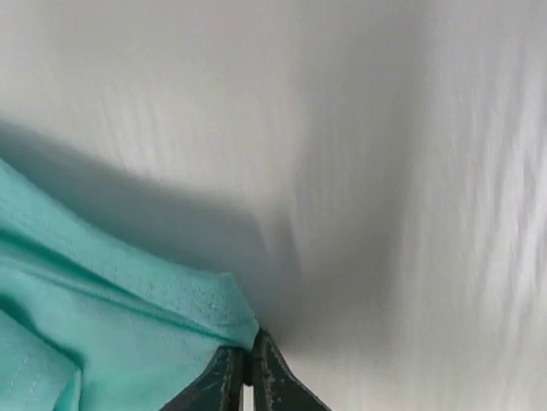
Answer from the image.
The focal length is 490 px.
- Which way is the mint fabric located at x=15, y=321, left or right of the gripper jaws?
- left
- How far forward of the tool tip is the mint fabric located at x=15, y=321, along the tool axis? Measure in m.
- about 0.006 m
